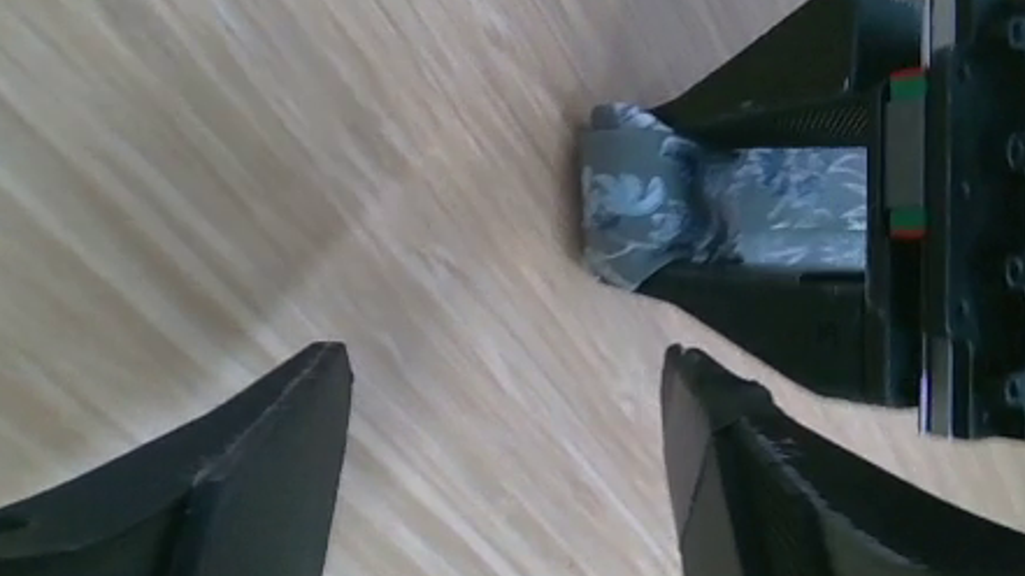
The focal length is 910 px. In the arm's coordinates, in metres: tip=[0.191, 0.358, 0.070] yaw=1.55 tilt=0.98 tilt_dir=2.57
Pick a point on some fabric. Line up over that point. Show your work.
Fabric: at (665, 198)
Spot straight below the gripper: (344, 322)
Gap right in the picture ≈ 0.072 m
Gap up in the picture ≈ 0.027 m
Picture right, in the arm's axes = (cos(yaw), sin(yaw)) = (cos(1.55), sin(1.55)) = (0.021, 1.000)
Picture up, in the arm's axes = (-sin(yaw), cos(yaw)) = (-1.000, 0.021)
Move = gap right × picture right + gap up × picture up = 0.072 × (0.021, 1.000) + 0.027 × (-1.000, 0.021) = (-0.025, 0.073) m
Target = tip + move = (0.191, 0.358) + (-0.025, 0.073) = (0.166, 0.431) m
Distance to move = √((-0.025)² + 0.073²) = 0.077 m
Already lined up (within 0.02 m)? 0.077 ≥ 0.02, so no
